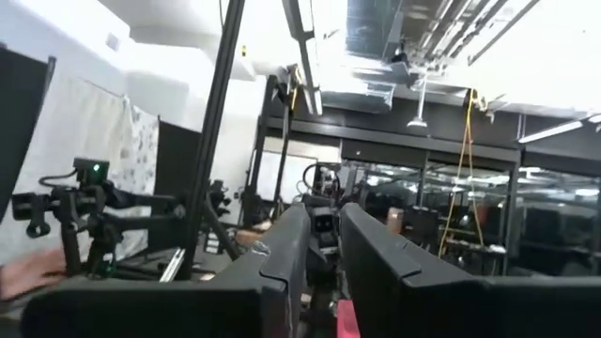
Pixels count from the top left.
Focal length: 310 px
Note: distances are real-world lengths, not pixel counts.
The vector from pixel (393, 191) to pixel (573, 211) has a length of 2.25 metres.
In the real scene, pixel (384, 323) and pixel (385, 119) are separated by 4.57 metres, point to point.
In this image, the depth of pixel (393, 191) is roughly 4.19 metres.
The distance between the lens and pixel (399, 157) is 4.28 metres.
